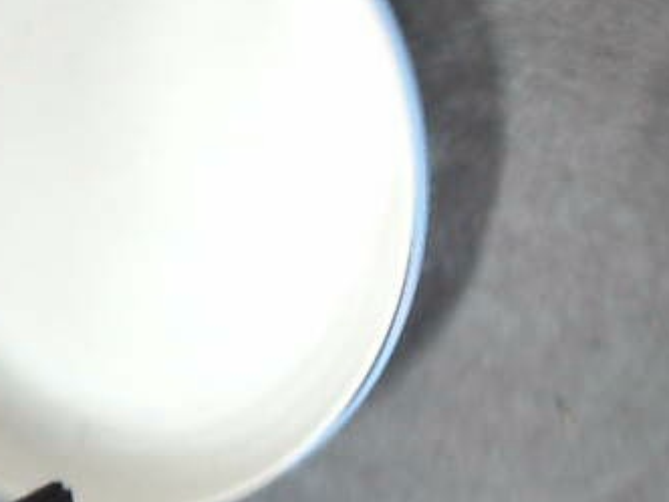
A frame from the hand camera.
Input: Which of the white plate seen at (111, 174) and the blue plate seen at (412, 242) is the camera farther from?
Output: the white plate
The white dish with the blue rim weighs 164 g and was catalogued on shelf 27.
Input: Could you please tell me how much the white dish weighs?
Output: The white dish weighs 164 g.
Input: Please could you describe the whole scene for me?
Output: A white dish with a thin blue edge fills much of the left side of the view and is cut off by the frame. It rests on a mottled grey surface and casts a darker shadow to its right. A small black shape, possibly part of the gripper, pokes in at the bottom left corner.
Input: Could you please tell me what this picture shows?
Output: It shows part of a white, rounded dish with a blue rim on a mottled grey surface, with a small piece of something black at the lower left edge.
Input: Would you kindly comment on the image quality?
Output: The image is rather soft and blurry, and the brightest areas look overexposed.
Input: Find the depth of the spot at pixel (5, 450).
Output: 314 millimeters
